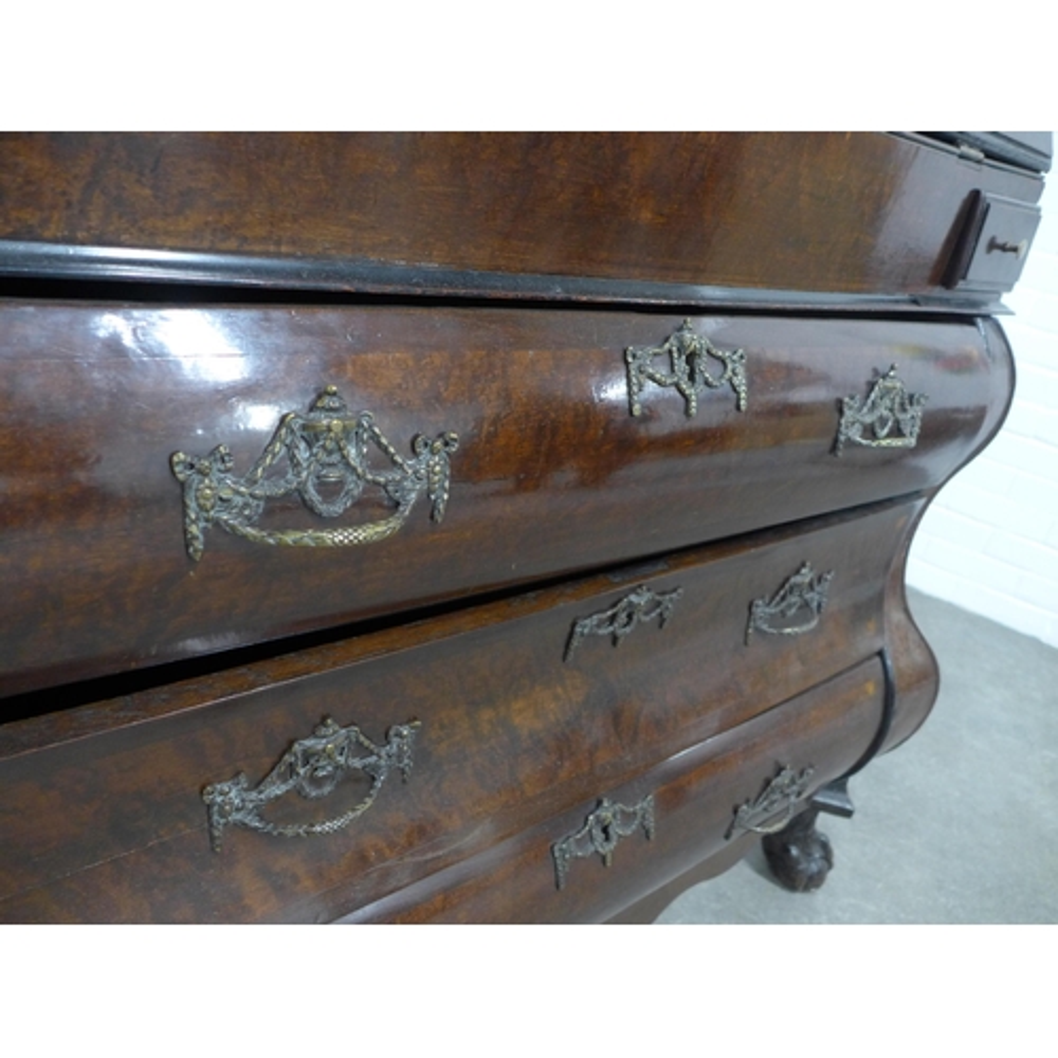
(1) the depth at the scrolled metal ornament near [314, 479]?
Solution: 77.8 cm
